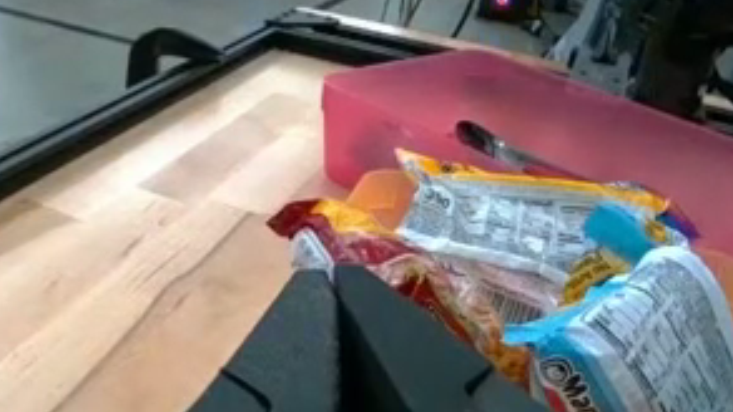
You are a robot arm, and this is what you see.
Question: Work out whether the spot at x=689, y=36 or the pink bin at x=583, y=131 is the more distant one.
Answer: My answer is the spot at x=689, y=36.

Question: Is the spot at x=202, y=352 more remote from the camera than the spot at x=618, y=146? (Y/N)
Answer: N.

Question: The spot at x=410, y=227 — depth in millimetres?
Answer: Approximately 366 millimetres.

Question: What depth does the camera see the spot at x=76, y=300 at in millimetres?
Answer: It's about 394 millimetres away.

